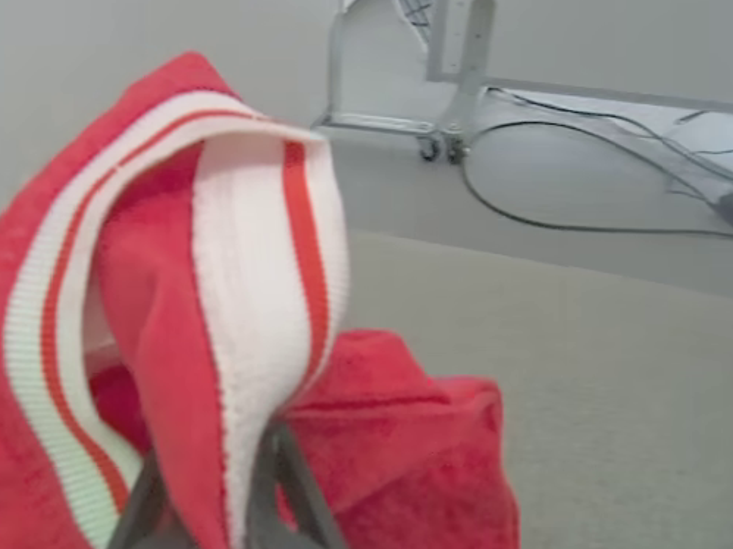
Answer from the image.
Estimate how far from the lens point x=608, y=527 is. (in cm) Its depth is about 31.4 cm.
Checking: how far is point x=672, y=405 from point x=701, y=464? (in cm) 3.7 cm or so.
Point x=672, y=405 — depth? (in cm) Around 37.8 cm.
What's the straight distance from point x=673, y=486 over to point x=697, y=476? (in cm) Estimated: 1.5 cm.
